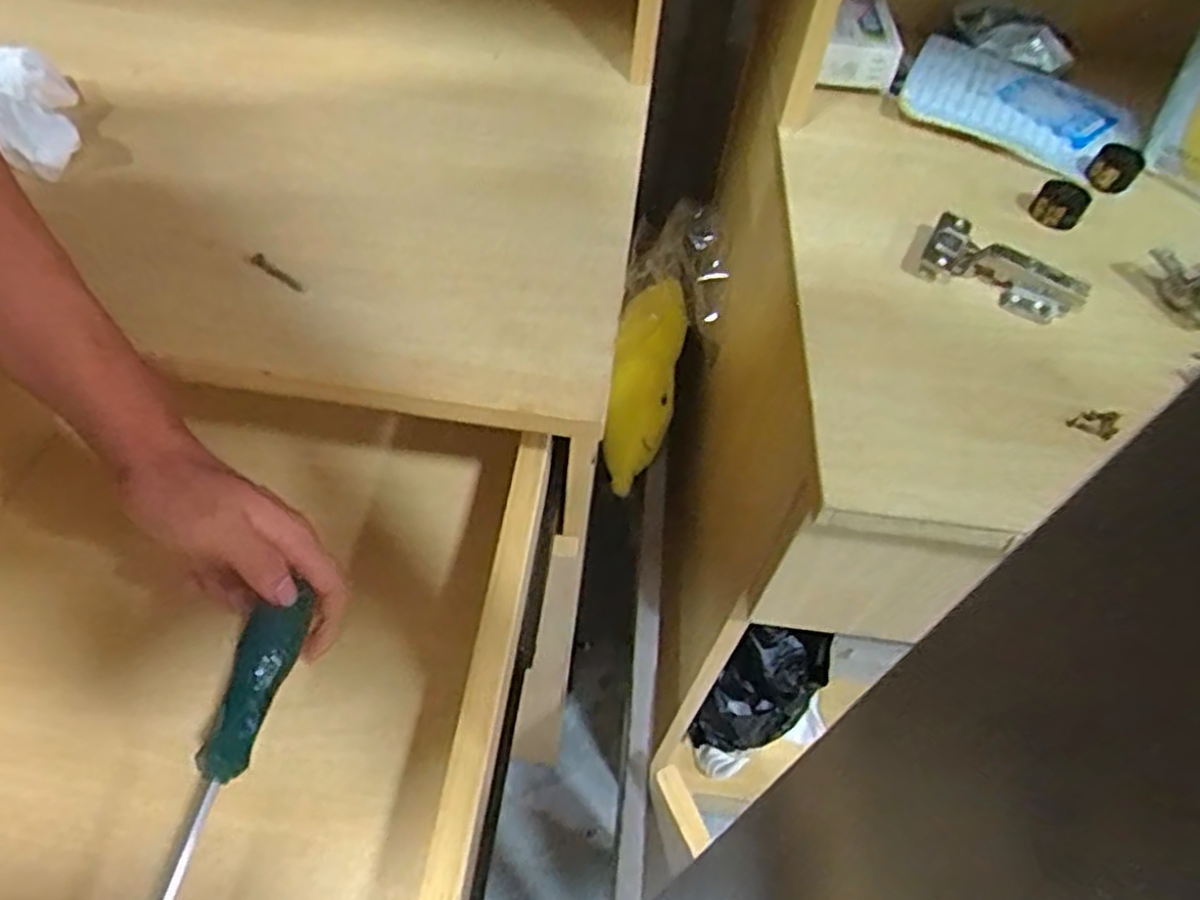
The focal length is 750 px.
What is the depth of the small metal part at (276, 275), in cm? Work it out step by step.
Edges: (251, 255), (304, 289)
Real span: about 3.6 cm
Span in the image = sqrt((304 - 251)^2 + (289 - 255)^2) = 63 px
Distance = focal length * real span / span in the image = 750 * 3.6 / 63 = 42.9 cm
